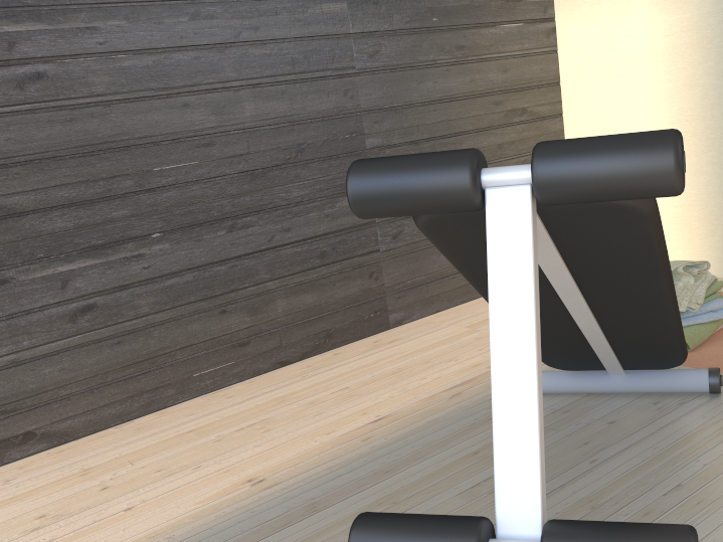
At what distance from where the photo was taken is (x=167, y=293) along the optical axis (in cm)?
263

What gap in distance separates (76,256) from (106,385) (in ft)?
1.22

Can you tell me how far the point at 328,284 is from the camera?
298 centimetres

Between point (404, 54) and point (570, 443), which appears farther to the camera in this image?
point (404, 54)

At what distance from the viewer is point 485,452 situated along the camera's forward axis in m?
2.02

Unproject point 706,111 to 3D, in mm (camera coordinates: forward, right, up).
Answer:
(3135, 1230, 571)

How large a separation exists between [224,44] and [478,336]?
1208mm

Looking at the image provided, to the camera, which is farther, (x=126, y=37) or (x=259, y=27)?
(x=259, y=27)

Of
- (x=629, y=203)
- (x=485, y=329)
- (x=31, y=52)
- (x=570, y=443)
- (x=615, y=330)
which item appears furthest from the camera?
(x=485, y=329)

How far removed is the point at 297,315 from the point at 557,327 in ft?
4.13

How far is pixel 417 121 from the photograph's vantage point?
3.17 metres

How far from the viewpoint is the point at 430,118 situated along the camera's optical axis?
3204 mm

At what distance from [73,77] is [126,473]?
3.42 ft

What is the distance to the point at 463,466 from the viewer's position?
1.97 m

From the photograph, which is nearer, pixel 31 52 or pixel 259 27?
pixel 31 52

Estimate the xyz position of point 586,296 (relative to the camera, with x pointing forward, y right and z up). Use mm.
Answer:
(1592, 408, -45)

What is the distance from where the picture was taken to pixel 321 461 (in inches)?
83.1

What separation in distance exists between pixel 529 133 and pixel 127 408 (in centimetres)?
189

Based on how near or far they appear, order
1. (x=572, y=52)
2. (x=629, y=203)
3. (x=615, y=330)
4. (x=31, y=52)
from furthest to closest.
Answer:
(x=572, y=52), (x=31, y=52), (x=615, y=330), (x=629, y=203)

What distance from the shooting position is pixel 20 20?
7.66 feet

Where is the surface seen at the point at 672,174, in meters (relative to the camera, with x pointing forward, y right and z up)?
(1.04, 0.37, 0.11)

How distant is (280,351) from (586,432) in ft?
3.80

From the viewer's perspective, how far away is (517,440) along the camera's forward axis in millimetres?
1122
